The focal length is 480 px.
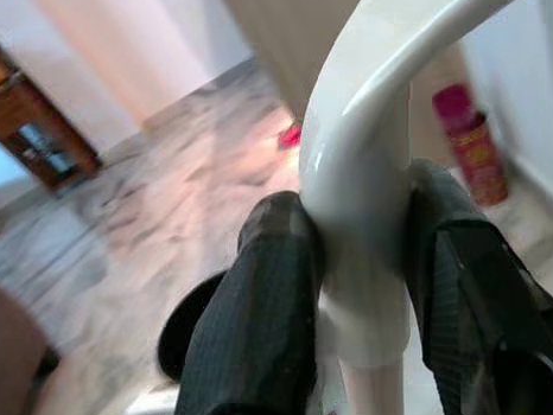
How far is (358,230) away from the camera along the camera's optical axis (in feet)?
0.28

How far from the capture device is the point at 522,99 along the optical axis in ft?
3.09

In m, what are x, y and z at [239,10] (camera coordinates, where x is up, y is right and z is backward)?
(0.445, -0.082, -1.111)

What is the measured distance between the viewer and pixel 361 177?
0.08m

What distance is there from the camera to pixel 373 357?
0.375 ft

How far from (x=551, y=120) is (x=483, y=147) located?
230mm

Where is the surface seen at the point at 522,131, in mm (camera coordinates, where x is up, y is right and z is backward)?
(170, 544, -1022)

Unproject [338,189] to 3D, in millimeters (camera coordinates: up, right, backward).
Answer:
(3, 10, -79)

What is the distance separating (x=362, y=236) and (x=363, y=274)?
11 mm

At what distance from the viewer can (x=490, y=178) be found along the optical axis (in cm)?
114.2

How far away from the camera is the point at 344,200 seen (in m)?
0.08

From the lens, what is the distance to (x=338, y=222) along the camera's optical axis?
0.276ft

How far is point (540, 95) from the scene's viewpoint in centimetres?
86.1

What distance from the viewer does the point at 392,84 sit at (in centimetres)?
6.4
